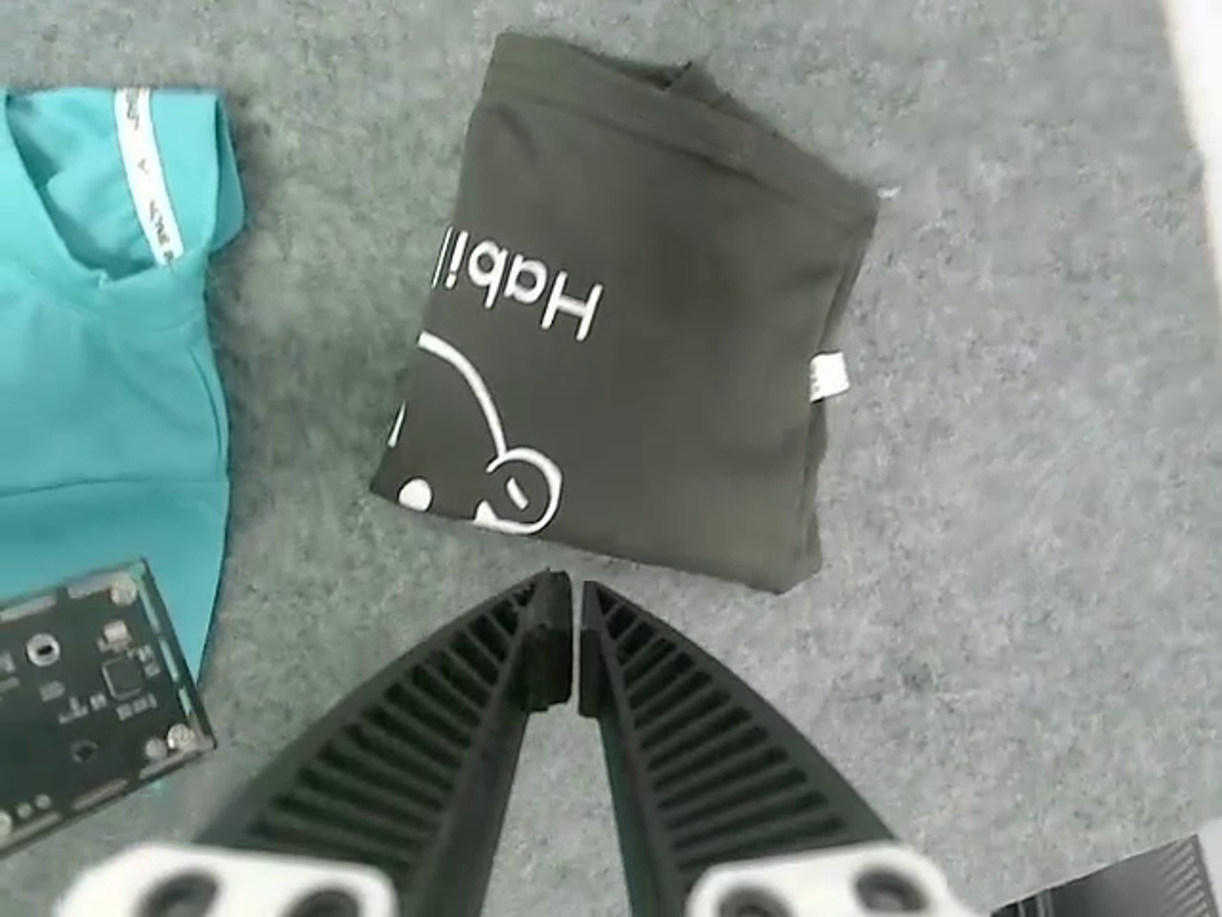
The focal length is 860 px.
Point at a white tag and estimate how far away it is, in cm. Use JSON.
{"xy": [134, 104], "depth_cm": 26.1}
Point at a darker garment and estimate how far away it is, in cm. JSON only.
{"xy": [652, 258], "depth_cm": 30.2}
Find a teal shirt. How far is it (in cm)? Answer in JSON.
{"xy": [121, 191], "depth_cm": 25.9}
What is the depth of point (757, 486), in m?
0.304
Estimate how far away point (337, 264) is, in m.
0.291
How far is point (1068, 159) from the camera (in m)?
0.378
